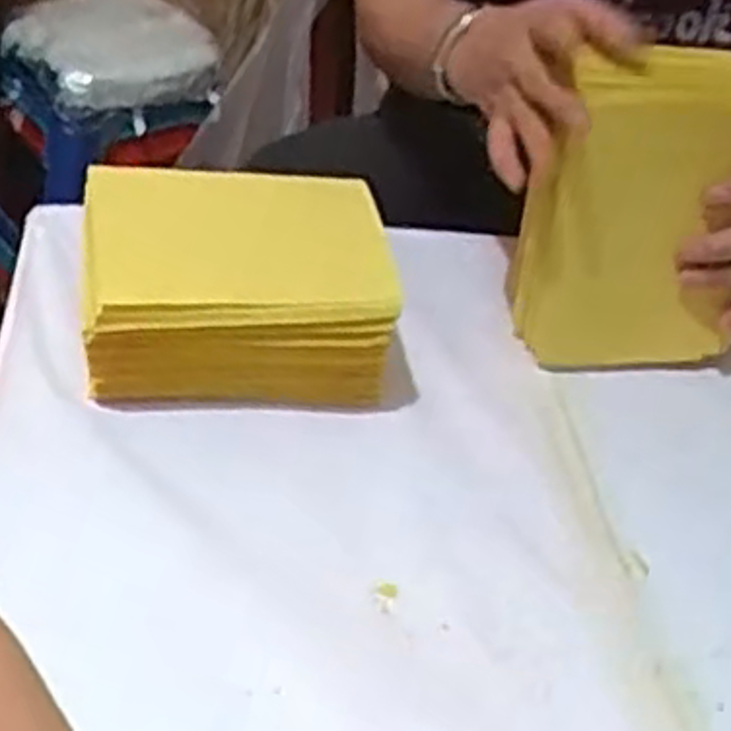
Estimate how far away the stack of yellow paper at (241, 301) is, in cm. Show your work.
Opposite edges: (81, 286), (402, 286)
Physical size ≈ 17.7 cm
Size in the image = 402 - 81 = 321 px
Focal length ≈ 1200 px
Distance from the camera = focal length * physical size / size in the image = 1200 * 17.7 / 321 = 66.2 cm
